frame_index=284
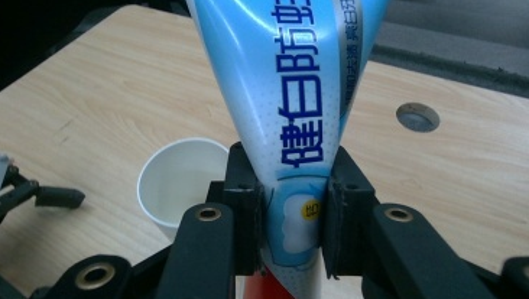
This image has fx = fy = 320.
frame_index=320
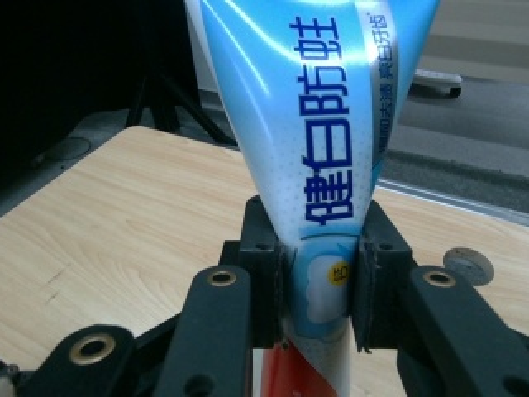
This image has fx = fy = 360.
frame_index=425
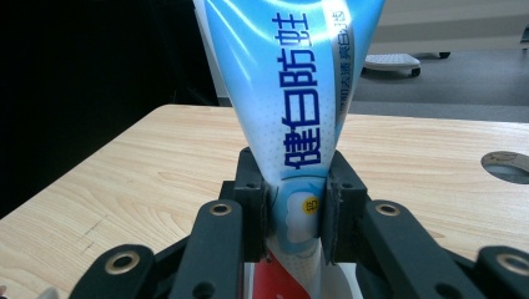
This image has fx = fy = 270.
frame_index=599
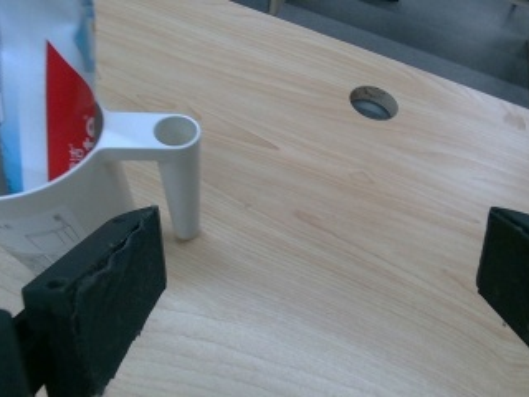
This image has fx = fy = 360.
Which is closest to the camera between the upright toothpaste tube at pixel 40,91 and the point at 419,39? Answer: the upright toothpaste tube at pixel 40,91
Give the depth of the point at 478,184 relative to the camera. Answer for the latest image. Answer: 30.1 centimeters
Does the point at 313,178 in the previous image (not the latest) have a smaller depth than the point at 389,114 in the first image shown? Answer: yes
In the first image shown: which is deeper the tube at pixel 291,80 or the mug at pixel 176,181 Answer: the mug
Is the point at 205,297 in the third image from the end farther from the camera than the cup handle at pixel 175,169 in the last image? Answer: no
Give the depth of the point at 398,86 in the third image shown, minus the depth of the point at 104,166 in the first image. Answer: 129.9 centimeters
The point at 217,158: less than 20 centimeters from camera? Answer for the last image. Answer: no
